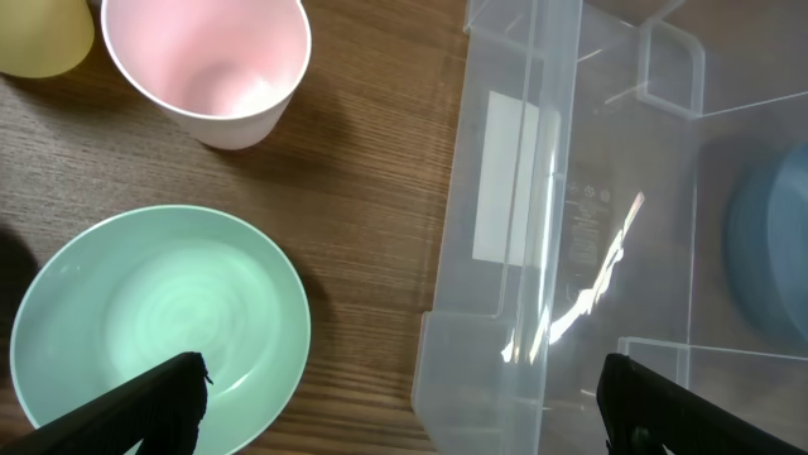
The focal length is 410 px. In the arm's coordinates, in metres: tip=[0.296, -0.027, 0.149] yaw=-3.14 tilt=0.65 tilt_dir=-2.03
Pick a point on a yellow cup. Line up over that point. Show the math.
Yellow cup: at (46, 25)
Going straight down, the gripper lands at: (317, 311)
Error right in the picture ≈ -0.127 m
Error up in the picture ≈ 0.128 m
Picture right, in the arm's axes = (cos(yaw), sin(yaw)) = (cos(-3.14), sin(-3.14)) = (-1.000, -0.002)
Picture up, in the arm's axes = (-sin(yaw), cos(yaw)) = (0.002, -1.000)
Move = error right · picture right + error up · picture up = -0.127 · (-1.000, -0.002) + 0.128 · (0.002, -1.000) = (0.127, -0.128) m
Target = tip + move = (0.296, -0.027) + (0.127, -0.128) = (0.423, -0.155) m
Length of the move = √(0.127² + (-0.128)²) = 0.180 m
Already lined up (within 0.02 m)? 0.180 ≥ 0.02, so no
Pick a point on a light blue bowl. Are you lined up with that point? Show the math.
Light blue bowl: at (172, 282)
Going straight down, the gripper lands at: (317, 311)
Error right in the picture ≈ -0.079 m
Error up in the picture ≈ 0.017 m
Picture right, in the arm's axes = (cos(yaw), sin(yaw)) = (cos(-3.14), sin(-3.14)) = (-1.000, -0.002)
Picture up, in the arm's axes = (-sin(yaw), cos(yaw)) = (0.002, -1.000)
Move = error right · picture right + error up · picture up = -0.079 · (-1.000, -0.002) + 0.017 · (0.002, -1.000) = (0.079, -0.017) m
Target = tip + move = (0.296, -0.027) + (0.079, -0.017) = (0.375, -0.044) m
Length of the move = √(0.079² + (-0.017)²) = 0.081 m
Lined up (within 0.02 m)? 0.081 ≥ 0.02, so no
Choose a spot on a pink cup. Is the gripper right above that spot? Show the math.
Pink cup: at (211, 54)
Going straight down, the gripper lands at: (317, 311)
Error right in the picture ≈ -0.066 m
Error up in the picture ≈ 0.144 m
Picture right, in the arm's axes = (cos(yaw), sin(yaw)) = (cos(-3.14), sin(-3.14)) = (-1.000, -0.002)
Picture up, in the arm's axes = (-sin(yaw), cos(yaw)) = (0.002, -1.000)
Move = error right · picture right + error up · picture up = -0.066 · (-1.000, -0.002) + 0.144 · (0.002, -1.000) = (0.066, -0.144) m
Target = tip + move = (0.296, -0.027) + (0.066, -0.144) = (0.362, -0.171) m
Length of the move = √(0.066² + (-0.144)²) = 0.158 m
Lined up (within 0.02 m)? 0.158 ≥ 0.02, so no
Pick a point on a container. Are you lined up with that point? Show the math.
Container: at (635, 101)
Going straight down, the gripper lands at: (317, 311)
Error right in the picture ≈ 0.260 m
Error up in the picture ≈ 0.172 m
Picture right, in the arm's axes = (cos(yaw), sin(yaw)) = (cos(-3.14), sin(-3.14)) = (-1.000, -0.002)
Picture up, in the arm's axes = (-sin(yaw), cos(yaw)) = (0.002, -1.000)
Move = error right · picture right + error up · picture up = 0.260 · (-1.000, -0.002) + 0.172 · (0.002, -1.000) = (-0.260, -0.173) m
Target = tip + move = (0.296, -0.027) + (-0.260, -0.173) = (0.036, -0.200) m
Length of the move = √((-0.260)² + (-0.173)²) = 0.312 m
Lined up (within 0.02 m)? 0.312 ≥ 0.02, so no
